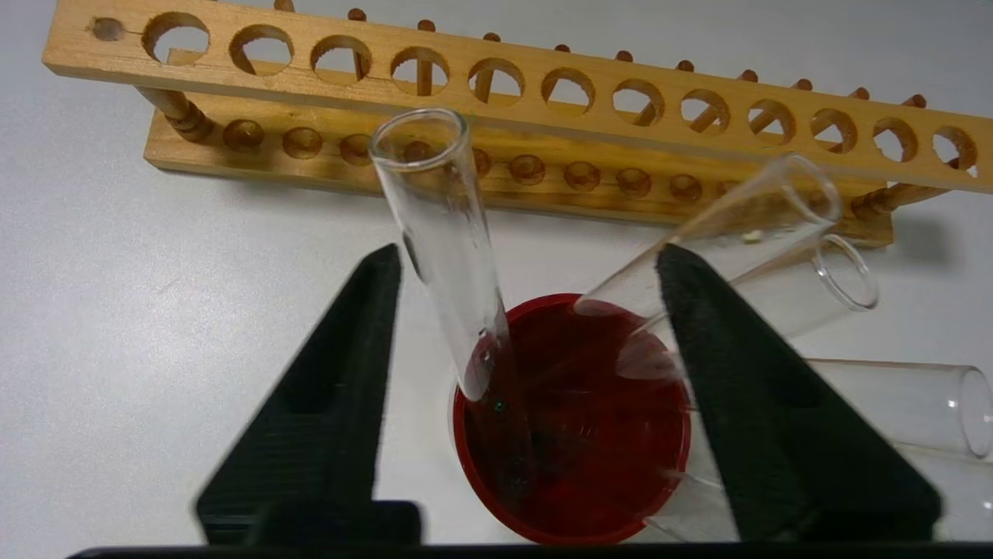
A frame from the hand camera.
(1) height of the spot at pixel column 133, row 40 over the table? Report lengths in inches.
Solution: 3.5 inches.
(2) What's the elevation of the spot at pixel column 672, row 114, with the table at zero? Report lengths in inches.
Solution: 3.5 inches.
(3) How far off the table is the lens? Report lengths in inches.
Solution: 10.1 inches.
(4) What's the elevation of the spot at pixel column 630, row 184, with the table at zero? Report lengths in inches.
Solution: 0.6 inches.
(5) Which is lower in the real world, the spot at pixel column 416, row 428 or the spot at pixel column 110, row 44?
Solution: The spot at pixel column 416, row 428.
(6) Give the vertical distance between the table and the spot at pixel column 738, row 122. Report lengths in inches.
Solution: 3.5 inches.
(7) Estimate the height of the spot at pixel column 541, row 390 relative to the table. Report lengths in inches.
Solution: 2.4 inches.
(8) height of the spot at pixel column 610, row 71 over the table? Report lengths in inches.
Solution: 3.5 inches.
